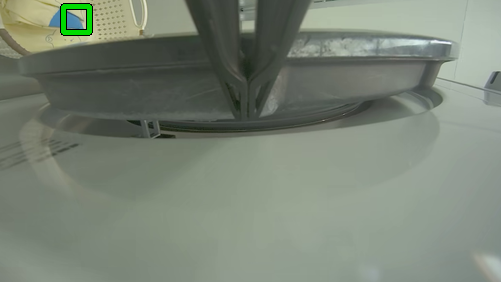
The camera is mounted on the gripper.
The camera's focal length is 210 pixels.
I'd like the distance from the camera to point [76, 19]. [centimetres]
38.1 cm

